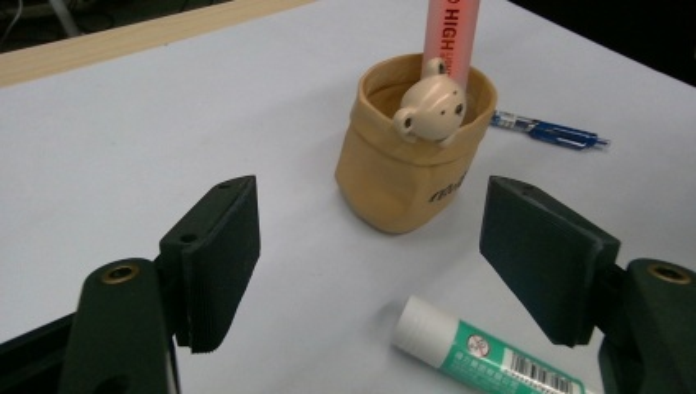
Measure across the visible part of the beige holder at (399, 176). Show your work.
Physical size ≈ 6.8 cm
Opposite edges: (348, 127), (470, 161)
Size in the image = sqrt((470 - 348)^2 + (161 - 127)^2) = 127 px
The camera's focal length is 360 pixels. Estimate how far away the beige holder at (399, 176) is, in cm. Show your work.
Distance from the camera = focal length * physical size / size in the image = 360 * 6.8 / 127 = 19.3 cm
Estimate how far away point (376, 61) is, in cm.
34.1
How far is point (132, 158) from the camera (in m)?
0.243
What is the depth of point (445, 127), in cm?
14.7
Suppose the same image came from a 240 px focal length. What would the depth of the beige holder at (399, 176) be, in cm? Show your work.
Distance from the camera = focal length * physical size / size in the image = 240 * 6.8 / 127 = 12.9 cm
